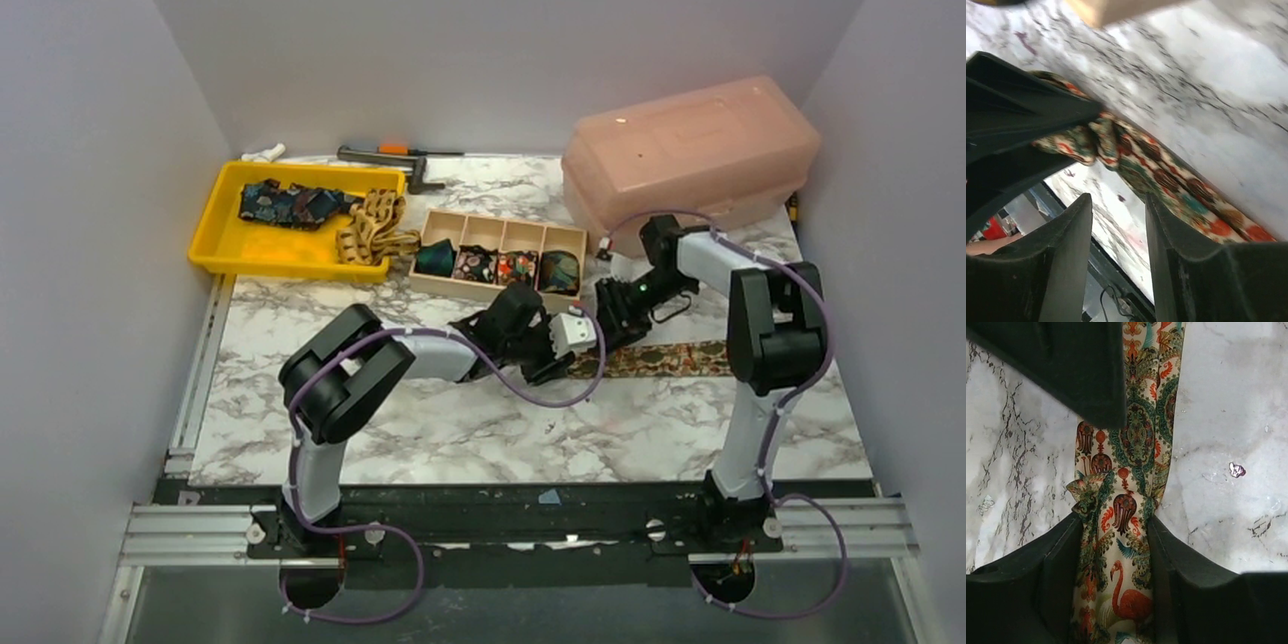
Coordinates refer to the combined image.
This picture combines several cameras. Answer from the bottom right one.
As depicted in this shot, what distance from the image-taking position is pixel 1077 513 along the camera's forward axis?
137 millimetres

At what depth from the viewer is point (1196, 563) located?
81 mm

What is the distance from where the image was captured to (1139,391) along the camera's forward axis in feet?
0.469

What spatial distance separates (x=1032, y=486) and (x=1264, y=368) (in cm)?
14.8

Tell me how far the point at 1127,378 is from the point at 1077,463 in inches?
1.99

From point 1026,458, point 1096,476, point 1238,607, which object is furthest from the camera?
point 1026,458

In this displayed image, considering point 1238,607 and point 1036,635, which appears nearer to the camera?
point 1238,607

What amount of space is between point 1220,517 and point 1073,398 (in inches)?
3.97

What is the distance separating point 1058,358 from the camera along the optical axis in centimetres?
8.5

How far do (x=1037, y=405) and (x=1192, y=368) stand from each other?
9.2cm

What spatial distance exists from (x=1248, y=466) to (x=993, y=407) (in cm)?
15.0

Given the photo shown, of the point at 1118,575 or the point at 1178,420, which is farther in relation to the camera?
the point at 1178,420

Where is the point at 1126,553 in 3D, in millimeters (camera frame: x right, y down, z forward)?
(0, 31, 121)

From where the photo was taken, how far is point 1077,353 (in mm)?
85

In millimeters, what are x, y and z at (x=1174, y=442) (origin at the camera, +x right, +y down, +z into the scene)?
(26, -22, 158)

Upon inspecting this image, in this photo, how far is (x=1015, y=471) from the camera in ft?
0.523

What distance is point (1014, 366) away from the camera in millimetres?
88

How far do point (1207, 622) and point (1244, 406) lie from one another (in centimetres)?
14.1

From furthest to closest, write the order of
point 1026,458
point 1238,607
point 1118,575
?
point 1026,458, point 1118,575, point 1238,607

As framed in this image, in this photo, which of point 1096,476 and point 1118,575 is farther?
point 1096,476

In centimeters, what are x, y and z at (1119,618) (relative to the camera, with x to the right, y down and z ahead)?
(-0.3, 5.6, 11.5)

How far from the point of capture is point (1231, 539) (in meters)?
0.151

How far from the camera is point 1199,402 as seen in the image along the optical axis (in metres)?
0.160
